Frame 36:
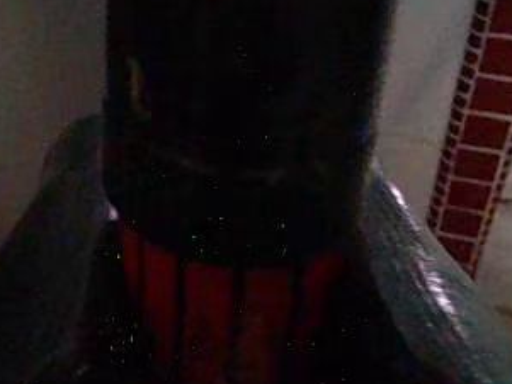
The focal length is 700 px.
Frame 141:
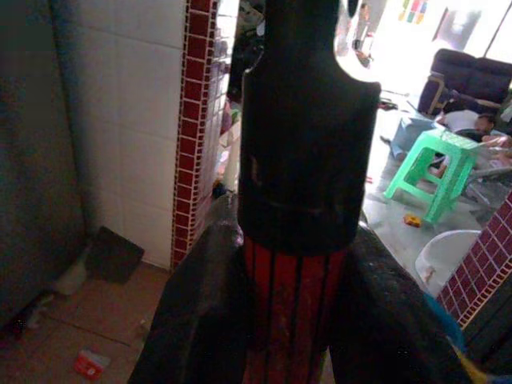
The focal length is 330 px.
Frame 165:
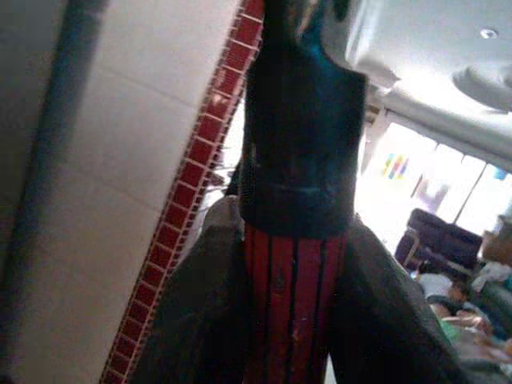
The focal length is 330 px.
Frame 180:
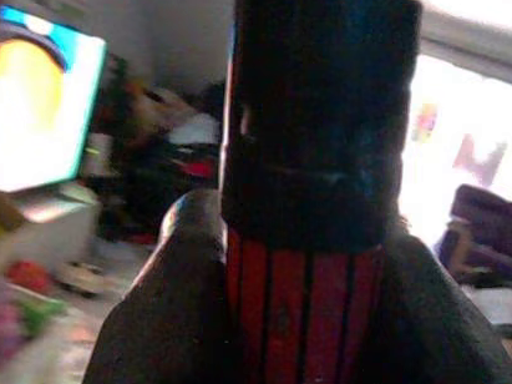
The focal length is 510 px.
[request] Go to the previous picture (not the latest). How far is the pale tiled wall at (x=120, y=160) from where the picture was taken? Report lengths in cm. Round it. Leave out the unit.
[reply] 69
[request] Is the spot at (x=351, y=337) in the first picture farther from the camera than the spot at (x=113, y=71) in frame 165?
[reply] nope
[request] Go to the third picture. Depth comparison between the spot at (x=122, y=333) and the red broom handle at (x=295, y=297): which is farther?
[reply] spot at (x=122, y=333)
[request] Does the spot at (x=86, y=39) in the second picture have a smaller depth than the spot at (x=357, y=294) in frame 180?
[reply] nope
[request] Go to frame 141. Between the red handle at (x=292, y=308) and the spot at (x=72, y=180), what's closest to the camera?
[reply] red handle at (x=292, y=308)
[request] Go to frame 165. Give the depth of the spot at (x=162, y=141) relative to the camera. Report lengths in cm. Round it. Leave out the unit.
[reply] 66
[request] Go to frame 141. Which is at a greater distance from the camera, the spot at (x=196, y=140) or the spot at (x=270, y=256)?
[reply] spot at (x=196, y=140)
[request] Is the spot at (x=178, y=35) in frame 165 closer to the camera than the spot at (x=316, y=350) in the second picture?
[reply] nope
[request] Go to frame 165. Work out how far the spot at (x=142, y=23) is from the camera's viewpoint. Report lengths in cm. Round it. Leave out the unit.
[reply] 64
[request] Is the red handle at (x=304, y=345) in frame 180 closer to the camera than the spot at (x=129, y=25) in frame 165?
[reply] yep
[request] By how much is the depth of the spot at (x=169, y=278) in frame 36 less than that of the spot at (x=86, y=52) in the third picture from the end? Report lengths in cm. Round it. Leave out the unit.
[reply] 74
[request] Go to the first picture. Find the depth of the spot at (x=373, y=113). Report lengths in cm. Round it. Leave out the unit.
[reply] 6
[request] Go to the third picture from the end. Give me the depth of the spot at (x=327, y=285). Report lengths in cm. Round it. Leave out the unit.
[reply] 6
